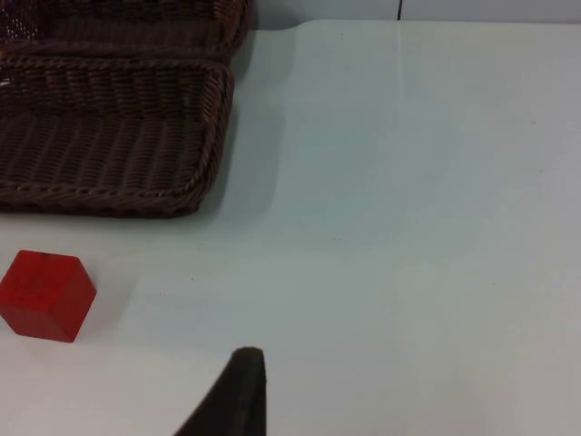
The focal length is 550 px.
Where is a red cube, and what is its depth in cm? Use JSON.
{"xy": [46, 296], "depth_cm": 40.3}
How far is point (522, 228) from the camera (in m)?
0.493
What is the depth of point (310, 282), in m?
0.462
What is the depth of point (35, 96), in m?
0.586
